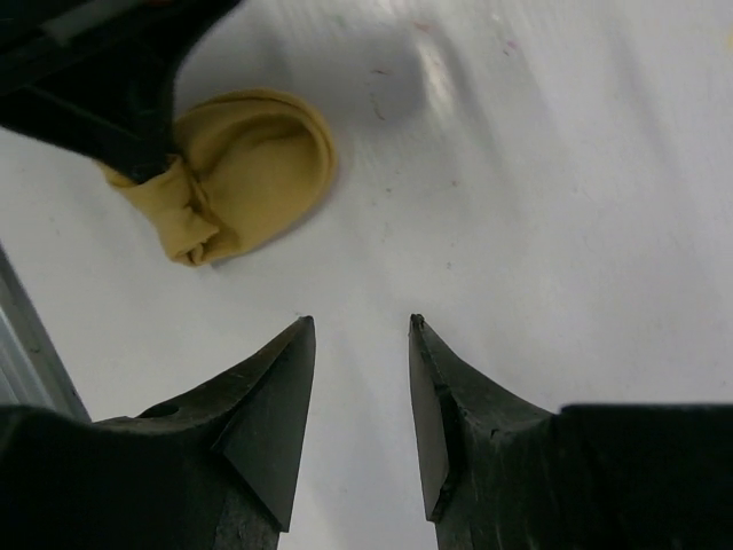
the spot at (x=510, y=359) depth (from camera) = 226 mm
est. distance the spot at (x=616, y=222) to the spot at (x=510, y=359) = 83 mm
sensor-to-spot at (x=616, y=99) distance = 205 mm
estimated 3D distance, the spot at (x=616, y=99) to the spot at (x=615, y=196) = 44 mm
